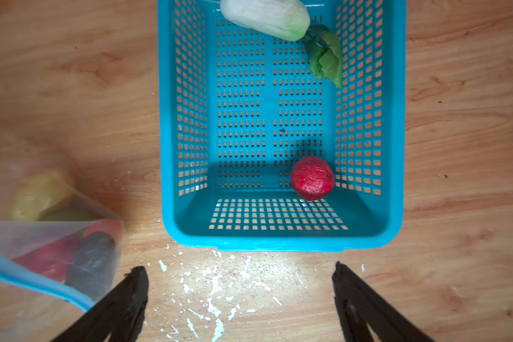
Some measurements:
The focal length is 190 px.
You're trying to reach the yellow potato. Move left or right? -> left
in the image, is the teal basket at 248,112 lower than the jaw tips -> no
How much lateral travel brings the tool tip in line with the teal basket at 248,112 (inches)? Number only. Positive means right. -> 0.6
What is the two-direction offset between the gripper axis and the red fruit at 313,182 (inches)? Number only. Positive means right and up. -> [3.9, -1.8]
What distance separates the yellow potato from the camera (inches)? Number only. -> 11.3
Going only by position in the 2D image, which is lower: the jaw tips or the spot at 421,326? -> the spot at 421,326
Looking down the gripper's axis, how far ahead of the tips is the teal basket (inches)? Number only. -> 10.0
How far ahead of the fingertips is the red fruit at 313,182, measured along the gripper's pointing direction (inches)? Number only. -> 6.2
